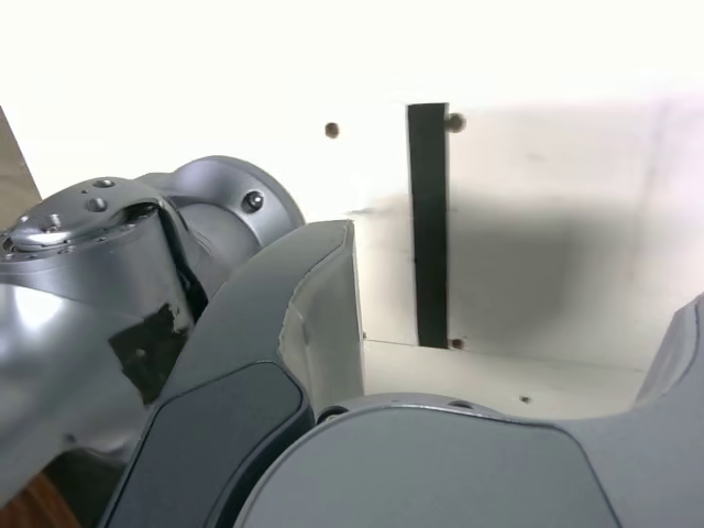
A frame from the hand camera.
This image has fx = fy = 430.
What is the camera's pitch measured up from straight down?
33°
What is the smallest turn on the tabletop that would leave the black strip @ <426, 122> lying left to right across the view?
84°
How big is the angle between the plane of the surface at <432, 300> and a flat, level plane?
0°
